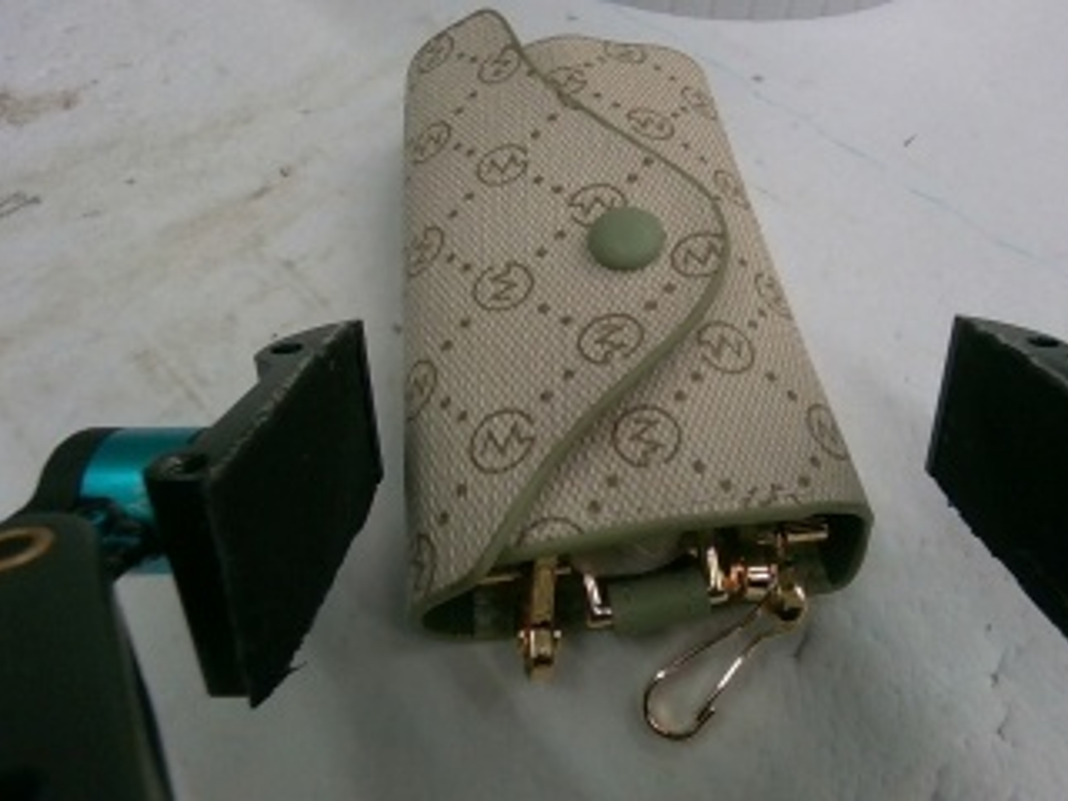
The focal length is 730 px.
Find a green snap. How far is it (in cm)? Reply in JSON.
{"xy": [625, 245], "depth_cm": 9.5}
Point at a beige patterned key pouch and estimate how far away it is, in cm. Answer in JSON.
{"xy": [625, 372], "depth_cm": 8.7}
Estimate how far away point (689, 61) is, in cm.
14.3
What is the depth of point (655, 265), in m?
0.095
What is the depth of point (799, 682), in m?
0.101
